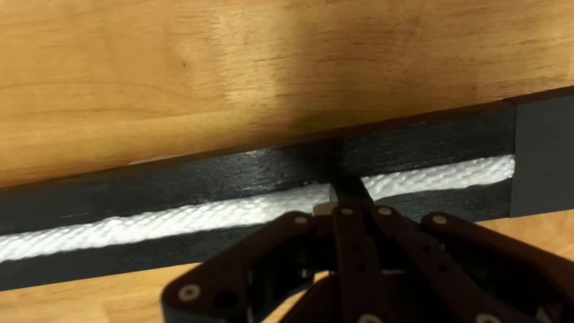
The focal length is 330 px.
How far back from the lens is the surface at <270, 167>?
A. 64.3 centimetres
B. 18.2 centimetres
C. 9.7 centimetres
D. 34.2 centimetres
B.
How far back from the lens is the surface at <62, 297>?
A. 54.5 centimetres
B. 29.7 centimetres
B.
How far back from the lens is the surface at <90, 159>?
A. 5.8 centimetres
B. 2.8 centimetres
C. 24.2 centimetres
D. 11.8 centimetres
C.
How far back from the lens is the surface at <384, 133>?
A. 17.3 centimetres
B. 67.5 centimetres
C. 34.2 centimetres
A.
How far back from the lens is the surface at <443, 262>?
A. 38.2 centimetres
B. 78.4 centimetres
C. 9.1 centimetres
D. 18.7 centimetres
C.
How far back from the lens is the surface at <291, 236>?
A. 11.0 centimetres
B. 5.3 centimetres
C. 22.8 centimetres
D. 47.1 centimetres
A.
